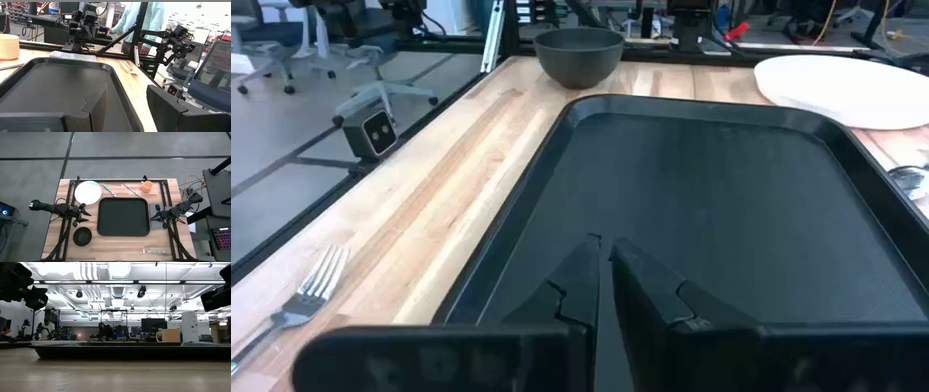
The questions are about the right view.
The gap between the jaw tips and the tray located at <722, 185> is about 0.30 m.
